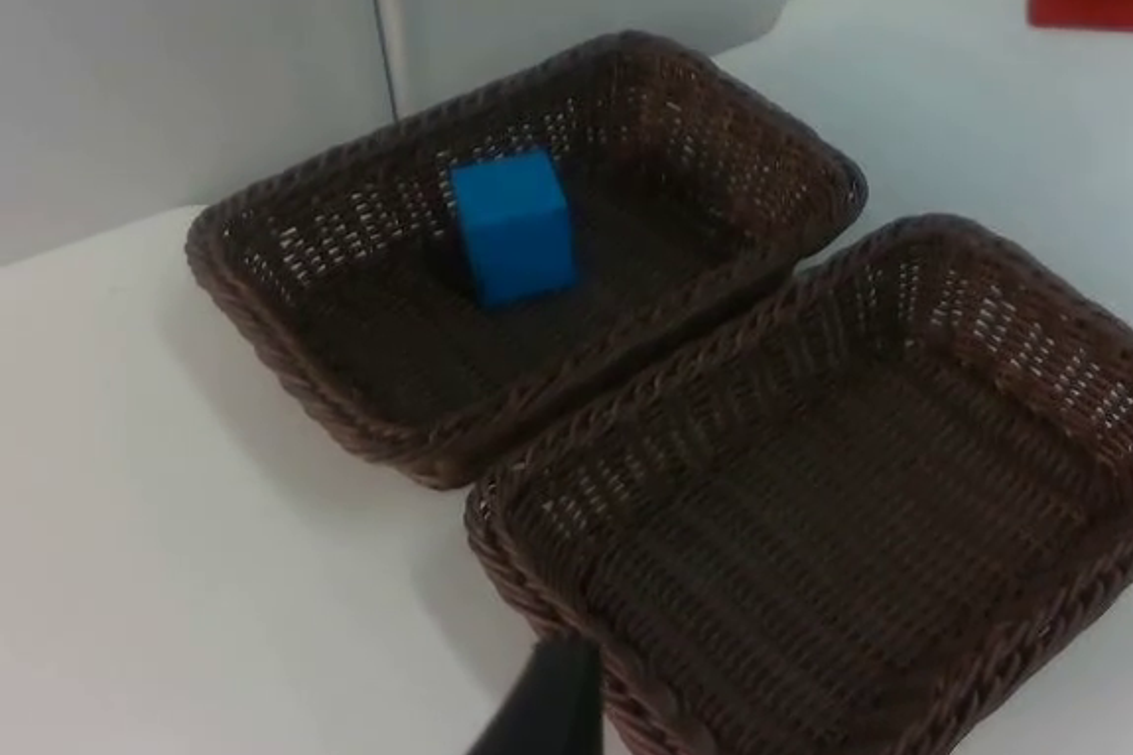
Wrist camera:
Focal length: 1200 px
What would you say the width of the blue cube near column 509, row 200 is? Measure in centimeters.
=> 5.0
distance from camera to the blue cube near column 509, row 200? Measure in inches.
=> 22.7
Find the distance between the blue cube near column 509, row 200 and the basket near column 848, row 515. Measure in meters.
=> 0.217
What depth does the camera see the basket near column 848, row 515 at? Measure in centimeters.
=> 53.1
